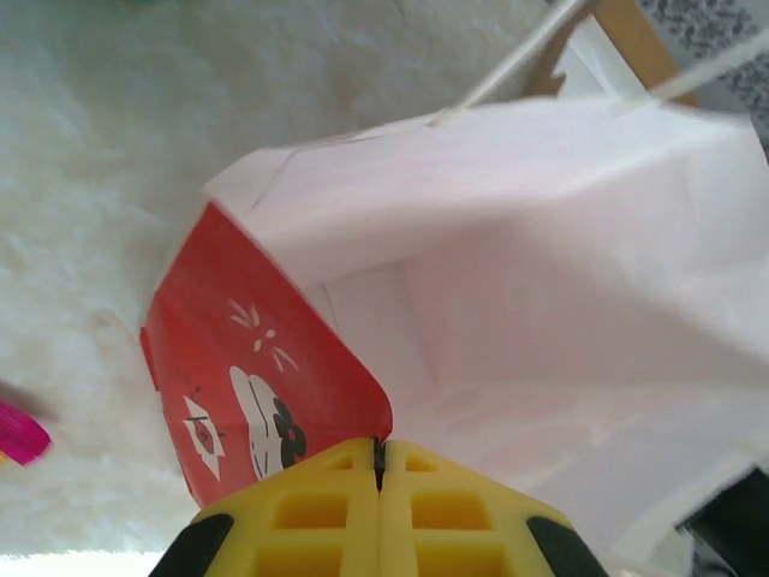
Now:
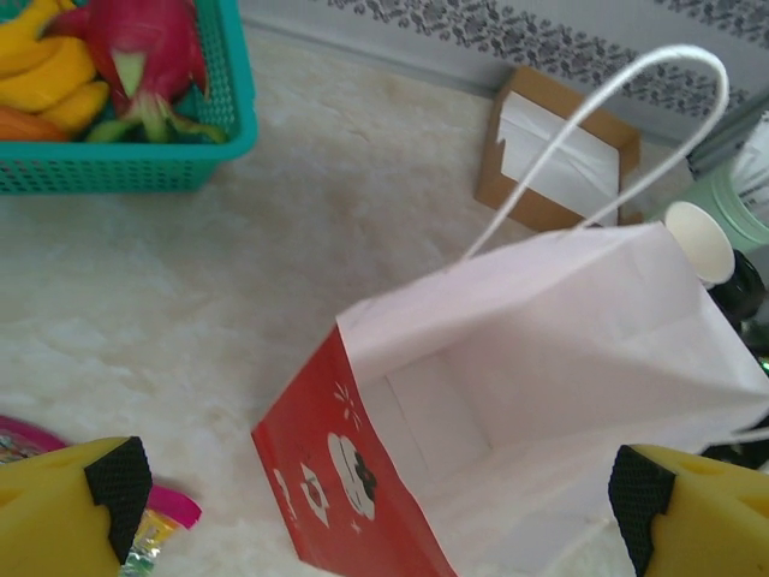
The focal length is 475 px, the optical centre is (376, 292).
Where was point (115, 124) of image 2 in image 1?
out of view
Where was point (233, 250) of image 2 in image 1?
[181, 106]
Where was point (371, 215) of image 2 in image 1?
[375, 116]
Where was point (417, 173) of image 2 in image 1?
[447, 80]
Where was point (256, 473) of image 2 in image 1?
[140, 403]
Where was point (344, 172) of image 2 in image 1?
[358, 46]
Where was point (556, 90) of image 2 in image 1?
[642, 33]
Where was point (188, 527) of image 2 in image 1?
[23, 463]
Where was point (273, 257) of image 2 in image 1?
[233, 132]
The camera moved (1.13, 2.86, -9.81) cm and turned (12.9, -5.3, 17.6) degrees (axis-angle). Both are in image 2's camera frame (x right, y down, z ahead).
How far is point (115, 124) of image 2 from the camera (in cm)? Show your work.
In image 1: out of view, so can't triangulate
Depth: about 38.1 cm
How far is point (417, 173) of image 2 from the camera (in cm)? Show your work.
In image 1: (447, 80)
Lens distortion: small
Without the rotation = (447, 80) rotated by (-12.9, 5.3, -17.6) degrees = (437, 178)
Parallax in x = 437 - 417 = 20 px
Pixels from centre = 437 - 376 = 61 px
Depth = (focal length * move right - pixels from centre * move ahead) / parallax = (475 * 1.13 - 61 * (-9.81)) / 20 = (536.75 - (-598.41)) / 20 = 1135.16 / 20 = 56.8 cm
